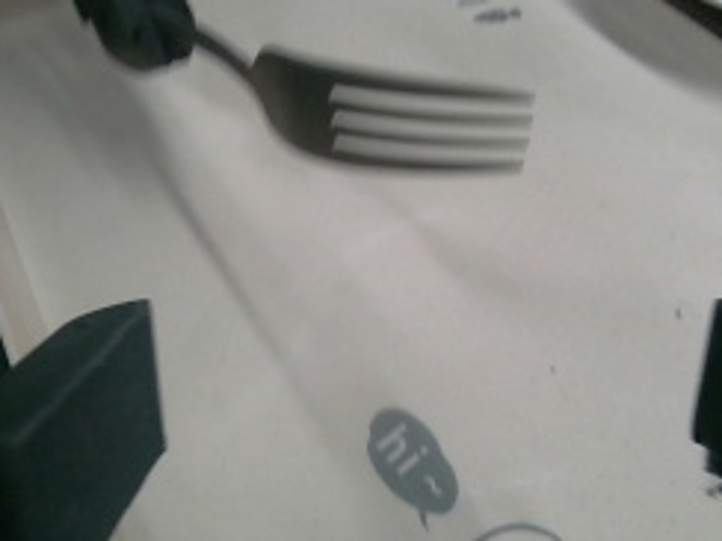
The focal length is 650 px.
**What's farther from the viewpoint: the surface at [57, 161] or the surface at [321, 507]?
(A) the surface at [321, 507]
(B) the surface at [57, 161]**
B

**Guess how far the surface at [57, 10] is from the lens.
(A) 29.0cm
(B) 7.3cm
(C) 14.6cm
(D) 57.7cm**
A

**From the surface at [341, 353], how far is the surface at [57, 161]?
(A) 21.7cm
(B) 13.4cm**
B

**If I'm looking through this camera, how far away is the surface at [131, 110]?
(A) 25.4cm
(B) 39.8cm**
A

